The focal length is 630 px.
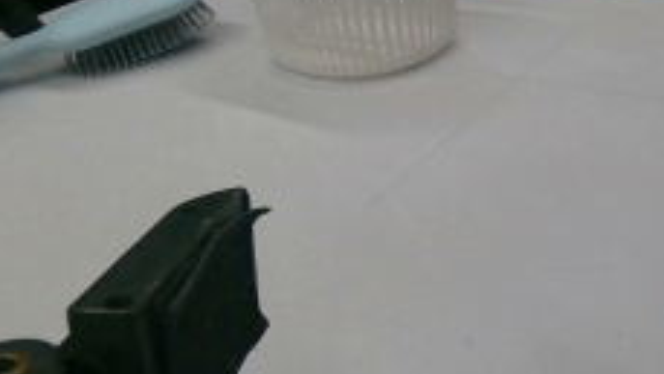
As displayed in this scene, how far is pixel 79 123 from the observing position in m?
0.402

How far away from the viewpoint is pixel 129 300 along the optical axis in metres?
0.071

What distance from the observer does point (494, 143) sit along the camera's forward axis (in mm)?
285

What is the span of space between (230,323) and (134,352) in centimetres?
2.1

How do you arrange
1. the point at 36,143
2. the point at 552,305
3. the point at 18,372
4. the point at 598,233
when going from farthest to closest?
the point at 36,143, the point at 598,233, the point at 552,305, the point at 18,372

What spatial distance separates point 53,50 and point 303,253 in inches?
12.03

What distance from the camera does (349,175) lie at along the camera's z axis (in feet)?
0.946

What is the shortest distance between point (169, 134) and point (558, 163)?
0.212 m

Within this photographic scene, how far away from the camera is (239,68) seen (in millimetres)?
430

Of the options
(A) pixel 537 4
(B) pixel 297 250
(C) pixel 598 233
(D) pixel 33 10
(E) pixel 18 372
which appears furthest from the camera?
(D) pixel 33 10

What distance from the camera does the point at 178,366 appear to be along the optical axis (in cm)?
7.5

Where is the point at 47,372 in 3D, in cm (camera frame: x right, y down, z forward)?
(-2.8, 1.9, 6.7)

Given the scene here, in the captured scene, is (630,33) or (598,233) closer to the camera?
(598,233)

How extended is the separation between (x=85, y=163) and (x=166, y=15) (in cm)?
15.0

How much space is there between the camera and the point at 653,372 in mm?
164

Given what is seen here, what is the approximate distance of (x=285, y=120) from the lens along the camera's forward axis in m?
0.351

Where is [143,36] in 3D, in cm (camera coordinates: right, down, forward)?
(-13.1, -10.7, 47.5)

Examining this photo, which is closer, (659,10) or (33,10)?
(659,10)

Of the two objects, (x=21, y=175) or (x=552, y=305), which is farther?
(x=21, y=175)

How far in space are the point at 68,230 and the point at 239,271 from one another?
0.231m

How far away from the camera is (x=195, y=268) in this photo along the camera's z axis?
0.260 ft

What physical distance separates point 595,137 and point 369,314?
0.453 ft

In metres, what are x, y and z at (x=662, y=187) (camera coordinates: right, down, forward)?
(0.129, 0.000, 0.231)
